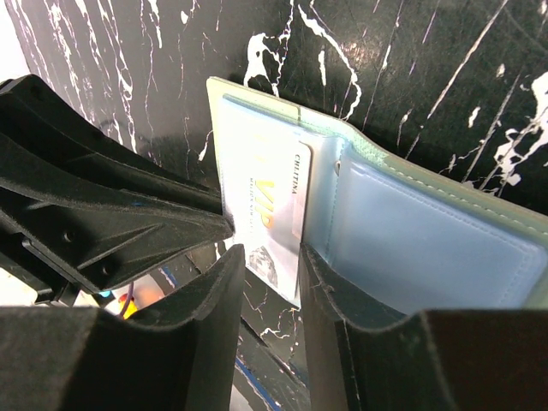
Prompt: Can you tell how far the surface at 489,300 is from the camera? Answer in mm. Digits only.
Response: 89

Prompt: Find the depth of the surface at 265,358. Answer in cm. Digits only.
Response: 26.9

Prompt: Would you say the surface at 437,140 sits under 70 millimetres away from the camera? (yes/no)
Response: No

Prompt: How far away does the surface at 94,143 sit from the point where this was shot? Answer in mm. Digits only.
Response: 173

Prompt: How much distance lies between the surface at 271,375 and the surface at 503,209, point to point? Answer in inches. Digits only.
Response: 9.5

